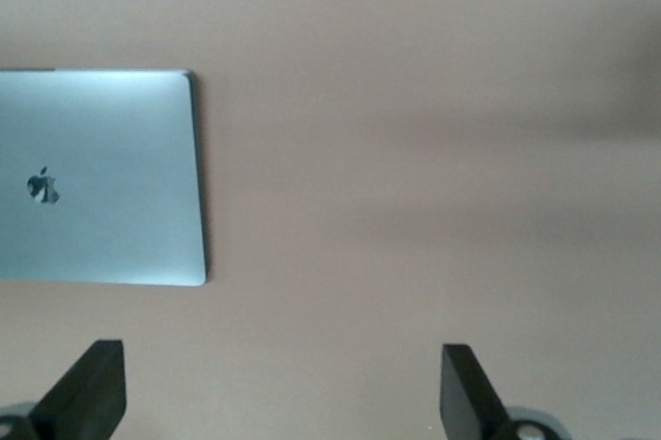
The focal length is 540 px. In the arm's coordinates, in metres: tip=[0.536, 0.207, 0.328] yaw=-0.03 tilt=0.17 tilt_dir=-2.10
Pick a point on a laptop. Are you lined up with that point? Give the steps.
Laptop: pixel (30, 173)
Going straight down, the gripper lands at: (337, 127)
Error right in the picture ≈ -0.292 m
Error up in the picture ≈ -0.043 m
Picture right, in the arm's axes = (cos(yaw), sin(yaw)) = (cos(-0.03), sin(-0.03)) = (1.000, -0.030)
Picture up, in the arm's axes = (-sin(yaw), cos(yaw)) = (0.030, 1.000)
Move = error right × picture right + error up × picture up = -0.292 × (1.000, -0.030) + (-0.043) × (0.030, 1.000) = (-0.293, -0.034) m
Target = tip + move = (0.536, 0.207) + (-0.293, -0.034) = (0.243, 0.173) m
Length of the move = √((-0.293)² + (-0.034)²) = 0.295 m
Lined up (within 0.02 m)? 0.295 ≥ 0.02, so no
